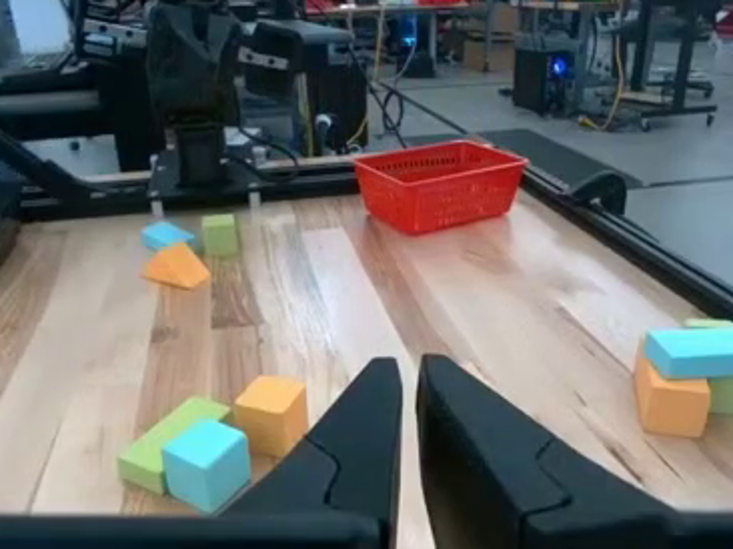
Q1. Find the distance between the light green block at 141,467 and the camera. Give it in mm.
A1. That's 325 millimetres.

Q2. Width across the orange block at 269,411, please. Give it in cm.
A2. That'd be about 3.9 centimetres.

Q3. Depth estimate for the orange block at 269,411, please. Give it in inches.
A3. The orange block at 269,411 sits about 13.4 inches away.

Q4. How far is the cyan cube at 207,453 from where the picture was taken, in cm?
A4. It's roughly 31.1 centimetres from the lens.

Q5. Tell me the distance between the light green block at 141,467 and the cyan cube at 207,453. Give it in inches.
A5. About 1.6 inches.

